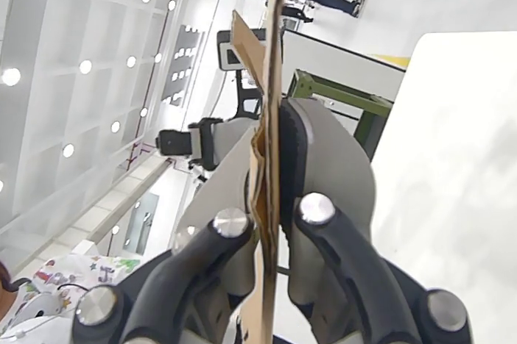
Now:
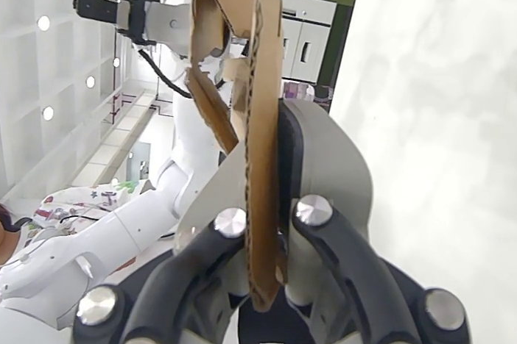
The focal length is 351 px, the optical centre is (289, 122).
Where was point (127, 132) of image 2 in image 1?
[139, 181]
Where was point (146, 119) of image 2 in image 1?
[161, 171]
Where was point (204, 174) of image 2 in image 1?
hidden
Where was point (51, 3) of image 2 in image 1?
[97, 50]
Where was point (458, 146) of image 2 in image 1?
[479, 317]
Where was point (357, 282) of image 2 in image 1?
on the gripper
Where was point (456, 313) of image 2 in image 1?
on the gripper
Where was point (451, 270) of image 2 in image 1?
out of view
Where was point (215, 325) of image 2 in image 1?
on the gripper
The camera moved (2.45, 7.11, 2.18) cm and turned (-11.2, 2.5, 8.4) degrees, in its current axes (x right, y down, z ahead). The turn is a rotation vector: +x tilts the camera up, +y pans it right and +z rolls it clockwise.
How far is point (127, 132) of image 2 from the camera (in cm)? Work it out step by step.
Match in image 1: (139, 181)
Lens distortion: small
Without the rotation = (139, 181) rotated by (11.2, -2.5, -8.4) degrees = (129, 135)
Parallax in y = 135 − 132 = 3 px, too small to triangulate
Estimated depth ≈ 656.6 cm
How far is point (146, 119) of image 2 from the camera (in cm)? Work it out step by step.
Match in image 1: (161, 171)
Lens distortion: small
Without the rotation = (161, 171) rotated by (11.2, -2.5, -8.4) degrees = (149, 122)
Parallax in x = 149 − 146 = 3 px, too small to triangulate
Estimated depth ≈ 665.4 cm
